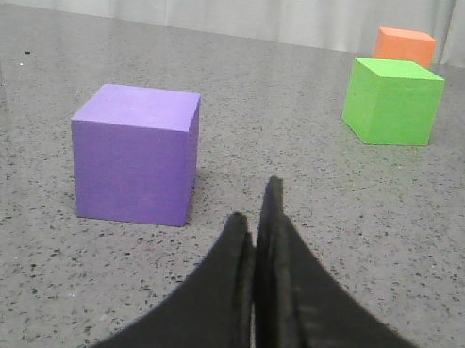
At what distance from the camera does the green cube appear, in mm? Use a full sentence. The range from the camera to the green cube is 392 millimeters.
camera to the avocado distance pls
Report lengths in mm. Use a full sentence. I can't answer that: there isn't an avocado in the photo.
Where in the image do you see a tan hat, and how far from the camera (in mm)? I don't see a tan hat.
